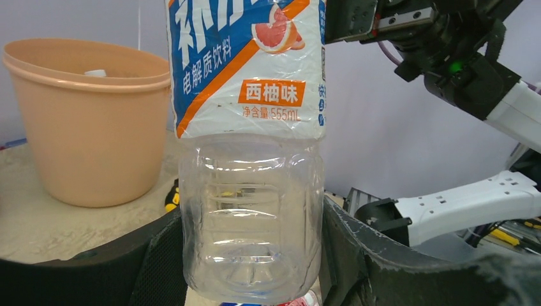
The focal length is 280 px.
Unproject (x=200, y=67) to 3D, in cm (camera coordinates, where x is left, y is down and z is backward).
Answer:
(2.7, -3.1, -10.0)

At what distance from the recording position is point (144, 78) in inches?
16.41

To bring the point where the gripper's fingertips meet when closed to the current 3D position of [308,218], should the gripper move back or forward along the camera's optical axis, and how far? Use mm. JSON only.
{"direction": "back", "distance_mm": 39}

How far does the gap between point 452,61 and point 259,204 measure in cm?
31.3

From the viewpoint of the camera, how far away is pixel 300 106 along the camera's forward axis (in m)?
0.102

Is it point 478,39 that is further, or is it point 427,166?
point 427,166

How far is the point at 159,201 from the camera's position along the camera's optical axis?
21.59 inches

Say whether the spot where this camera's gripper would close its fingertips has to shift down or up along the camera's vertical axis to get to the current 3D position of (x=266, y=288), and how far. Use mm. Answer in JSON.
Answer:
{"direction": "down", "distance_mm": 26}

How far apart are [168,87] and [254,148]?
43.5 cm

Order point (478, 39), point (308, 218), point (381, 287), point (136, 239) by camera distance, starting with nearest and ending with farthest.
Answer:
point (381, 287), point (136, 239), point (308, 218), point (478, 39)

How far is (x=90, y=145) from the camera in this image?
1.375 feet

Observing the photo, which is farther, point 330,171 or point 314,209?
point 330,171

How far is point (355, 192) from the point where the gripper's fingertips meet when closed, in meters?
0.648

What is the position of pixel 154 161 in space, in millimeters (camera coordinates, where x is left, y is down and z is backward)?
(231, 14, -532)

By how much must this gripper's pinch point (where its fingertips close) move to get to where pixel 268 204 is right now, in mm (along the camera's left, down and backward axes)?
(-5, -6, 45)

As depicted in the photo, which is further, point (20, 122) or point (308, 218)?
point (20, 122)

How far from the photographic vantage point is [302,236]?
0.354 feet

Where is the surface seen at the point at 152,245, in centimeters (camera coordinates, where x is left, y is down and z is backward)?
(3.7, 2.8, -8.5)

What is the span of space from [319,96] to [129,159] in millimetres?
451

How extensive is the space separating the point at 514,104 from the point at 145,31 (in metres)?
0.873

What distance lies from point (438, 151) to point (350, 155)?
0.677 ft

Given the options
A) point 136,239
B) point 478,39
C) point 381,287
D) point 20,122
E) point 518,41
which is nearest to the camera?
point 381,287

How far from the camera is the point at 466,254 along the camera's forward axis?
0.623 meters

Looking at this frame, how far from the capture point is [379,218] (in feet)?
1.385

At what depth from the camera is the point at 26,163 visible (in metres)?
0.549

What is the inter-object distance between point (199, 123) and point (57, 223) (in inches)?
19.26

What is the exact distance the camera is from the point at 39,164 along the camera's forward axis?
45.0 centimetres
